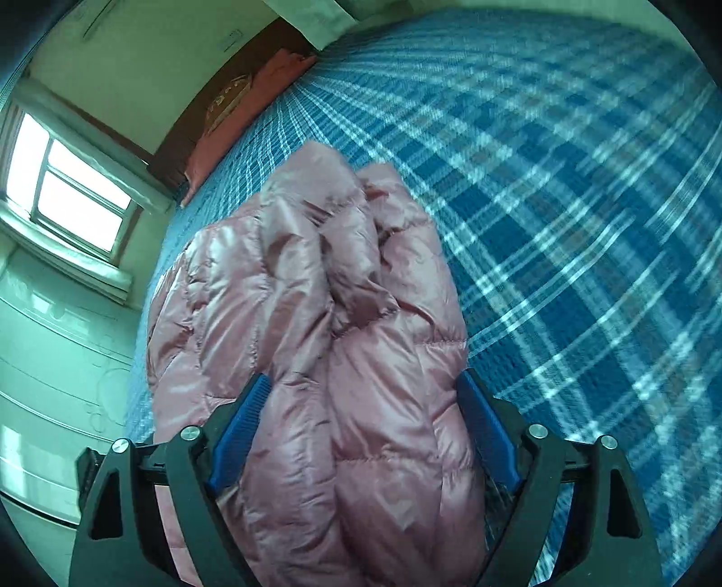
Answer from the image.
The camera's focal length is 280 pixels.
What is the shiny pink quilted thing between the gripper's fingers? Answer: A puffer jacket
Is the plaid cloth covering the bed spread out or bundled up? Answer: The plaid cloth is spread out over the bed.
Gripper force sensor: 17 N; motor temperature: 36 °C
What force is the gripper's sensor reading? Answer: The gripper's force sensor reads 17 N.
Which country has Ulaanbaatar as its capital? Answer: Mongolia
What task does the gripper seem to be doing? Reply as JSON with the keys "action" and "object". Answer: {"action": "folding or handling", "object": "pink padded jacket"}
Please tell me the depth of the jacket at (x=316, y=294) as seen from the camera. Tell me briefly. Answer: Around 114 millimeters.
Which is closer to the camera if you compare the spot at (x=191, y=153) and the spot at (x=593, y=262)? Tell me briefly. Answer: the spot at (x=593, y=262)
